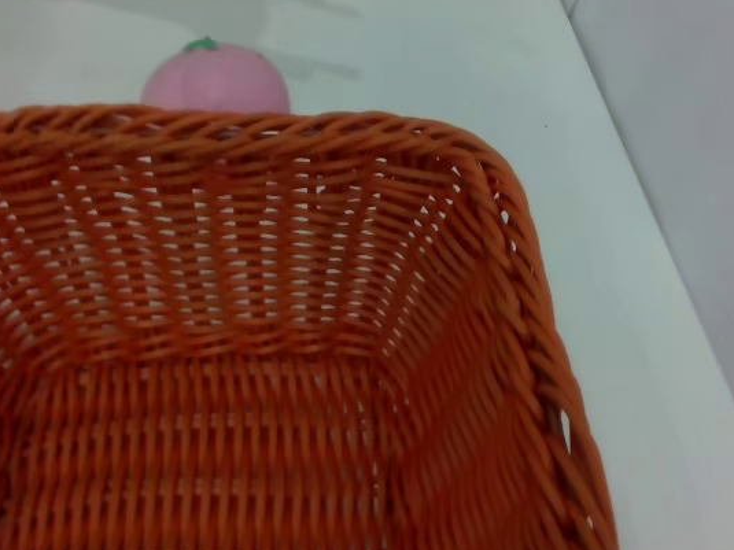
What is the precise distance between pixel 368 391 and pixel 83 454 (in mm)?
117

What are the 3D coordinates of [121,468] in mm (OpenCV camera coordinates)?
(-93, 73, 318)

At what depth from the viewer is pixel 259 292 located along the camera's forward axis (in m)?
0.339

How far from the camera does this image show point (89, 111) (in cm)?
27.7

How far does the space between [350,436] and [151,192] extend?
129 millimetres

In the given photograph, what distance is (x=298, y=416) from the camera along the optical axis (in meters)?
0.346

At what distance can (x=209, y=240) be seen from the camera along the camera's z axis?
313 millimetres

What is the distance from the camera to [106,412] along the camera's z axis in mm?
334

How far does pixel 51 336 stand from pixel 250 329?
78 mm

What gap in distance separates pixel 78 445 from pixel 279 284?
98mm

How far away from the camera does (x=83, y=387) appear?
1.120 ft

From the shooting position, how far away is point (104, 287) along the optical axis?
32.5cm

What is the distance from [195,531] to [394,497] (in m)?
0.076

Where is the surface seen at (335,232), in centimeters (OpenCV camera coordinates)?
(-1.2, -1.6, 31.9)

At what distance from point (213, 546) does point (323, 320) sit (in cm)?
10.1

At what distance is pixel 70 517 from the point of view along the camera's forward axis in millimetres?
306

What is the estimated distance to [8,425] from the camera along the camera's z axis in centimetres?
32.3

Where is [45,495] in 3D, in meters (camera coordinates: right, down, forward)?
(-0.117, 0.080, 0.307)
